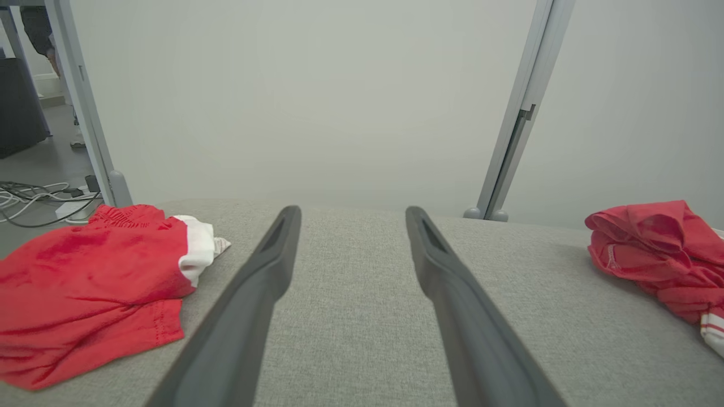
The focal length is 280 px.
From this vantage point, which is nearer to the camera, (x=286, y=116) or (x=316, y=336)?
(x=316, y=336)

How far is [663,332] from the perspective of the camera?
230 millimetres

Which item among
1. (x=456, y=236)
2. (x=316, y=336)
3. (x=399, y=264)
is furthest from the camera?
(x=456, y=236)

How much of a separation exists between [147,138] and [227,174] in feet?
0.699

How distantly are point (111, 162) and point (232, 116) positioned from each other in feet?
1.273

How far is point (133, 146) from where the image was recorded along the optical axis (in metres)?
0.691

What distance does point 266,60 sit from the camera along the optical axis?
583 mm

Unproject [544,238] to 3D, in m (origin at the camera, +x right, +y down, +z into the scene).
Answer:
(0.248, 0.058, 0.372)

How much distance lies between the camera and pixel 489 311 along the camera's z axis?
0.210 feet

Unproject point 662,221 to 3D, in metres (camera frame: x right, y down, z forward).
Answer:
(0.275, 0.023, 0.242)

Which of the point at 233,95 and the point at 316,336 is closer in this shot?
the point at 316,336

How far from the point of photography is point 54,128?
5.314ft

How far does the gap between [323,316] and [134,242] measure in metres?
0.183

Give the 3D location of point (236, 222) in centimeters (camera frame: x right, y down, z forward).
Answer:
(-16.4, 3.5, 36.0)

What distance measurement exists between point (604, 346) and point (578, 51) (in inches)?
22.44

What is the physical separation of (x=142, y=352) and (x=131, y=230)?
0.112 m

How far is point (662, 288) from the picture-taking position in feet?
0.837

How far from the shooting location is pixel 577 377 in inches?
7.59

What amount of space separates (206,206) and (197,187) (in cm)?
39.2

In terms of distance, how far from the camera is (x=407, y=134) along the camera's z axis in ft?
2.075

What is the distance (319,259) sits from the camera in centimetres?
29.3

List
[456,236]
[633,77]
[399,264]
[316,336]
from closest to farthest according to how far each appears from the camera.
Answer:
[316,336]
[399,264]
[456,236]
[633,77]

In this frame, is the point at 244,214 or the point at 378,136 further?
the point at 378,136
